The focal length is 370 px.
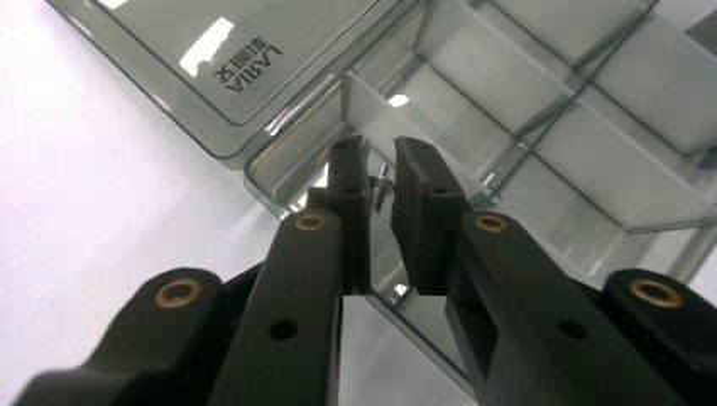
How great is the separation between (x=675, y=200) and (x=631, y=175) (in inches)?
0.63

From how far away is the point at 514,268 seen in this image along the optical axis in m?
0.067

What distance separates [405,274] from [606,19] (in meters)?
0.135

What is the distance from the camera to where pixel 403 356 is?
147 mm

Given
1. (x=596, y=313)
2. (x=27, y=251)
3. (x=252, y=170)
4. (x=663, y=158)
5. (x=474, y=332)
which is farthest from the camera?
(x=663, y=158)

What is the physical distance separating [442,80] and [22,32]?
0.190 m

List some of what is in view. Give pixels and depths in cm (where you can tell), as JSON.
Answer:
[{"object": "smoky lid", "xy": [212, 76], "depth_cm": 14.6}, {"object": "small metal screw", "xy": [381, 186]}, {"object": "clear compartment box", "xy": [541, 127]}]

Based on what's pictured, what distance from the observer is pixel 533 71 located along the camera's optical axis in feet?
0.434

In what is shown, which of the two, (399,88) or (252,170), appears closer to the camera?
(252,170)

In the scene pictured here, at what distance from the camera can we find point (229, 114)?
14.1cm

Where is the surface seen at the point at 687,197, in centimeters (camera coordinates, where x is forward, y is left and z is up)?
(12.6, -11.4, 0.2)

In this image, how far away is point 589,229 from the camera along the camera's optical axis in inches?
6.37

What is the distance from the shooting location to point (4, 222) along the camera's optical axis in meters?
0.147

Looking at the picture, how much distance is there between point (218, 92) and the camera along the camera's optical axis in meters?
0.144

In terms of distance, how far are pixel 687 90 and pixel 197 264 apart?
0.213m

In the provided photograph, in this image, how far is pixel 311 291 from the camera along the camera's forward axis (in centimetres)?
6.1

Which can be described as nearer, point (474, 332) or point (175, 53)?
point (474, 332)

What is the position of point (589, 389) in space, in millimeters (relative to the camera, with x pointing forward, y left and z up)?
(45, -29, -23)
